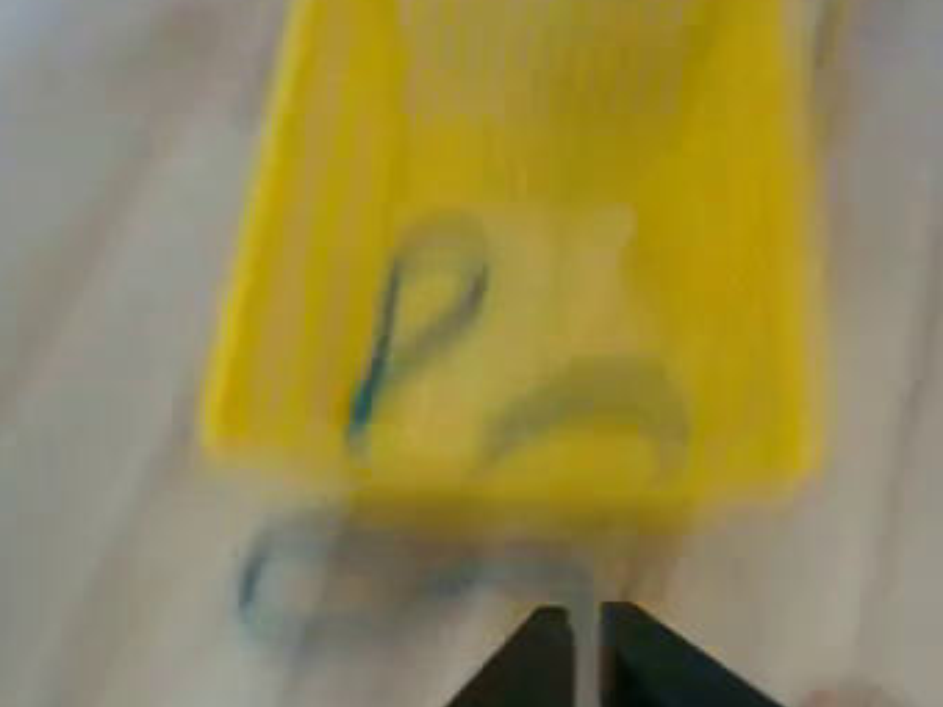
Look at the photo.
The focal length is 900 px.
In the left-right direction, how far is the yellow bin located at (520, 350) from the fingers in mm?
Estimate: 8 mm left.
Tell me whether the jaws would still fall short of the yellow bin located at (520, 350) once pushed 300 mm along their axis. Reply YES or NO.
NO
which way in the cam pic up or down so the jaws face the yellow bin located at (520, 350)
That's a move up.
